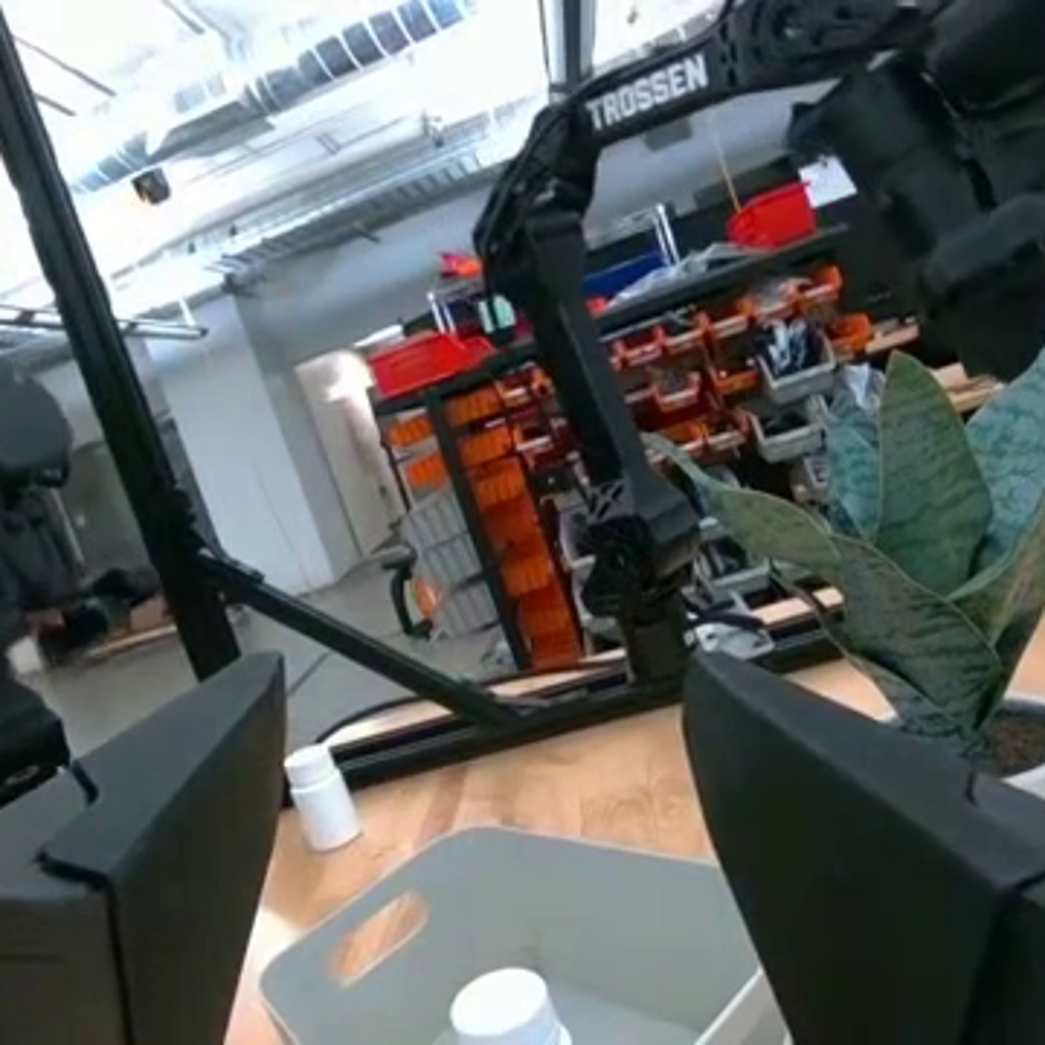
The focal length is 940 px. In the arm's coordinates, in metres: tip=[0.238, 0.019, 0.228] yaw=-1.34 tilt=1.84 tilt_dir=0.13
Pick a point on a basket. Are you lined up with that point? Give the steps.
Basket: at (602, 915)
Spot straight below the gripper: below the image
Error right in the image: about 0.021 m
Error up in the image: about 0.286 m
Image right, in the arm's axes = (cos(yaw), sin(yaw)) = (cos(-1.34), sin(-1.34)) = (0.229, -0.973)
Image up, in the arm's axes = (-sin(yaw), cos(yaw)) = (0.973, 0.229)
Move = error right * image right + error up * image up = 0.021 * (0.229, -0.973) + 0.286 * (0.973, 0.229) = (0.283, 0.045) m
New position = tip + move = (0.238, 0.019) + (0.283, 0.045) = (0.521, 0.064) m
Length of the move = sqrt(0.283^2 + 0.045^2) = 0.287 m
Lined up (within 0.02 m)? 0.287 >= 0.02, so no
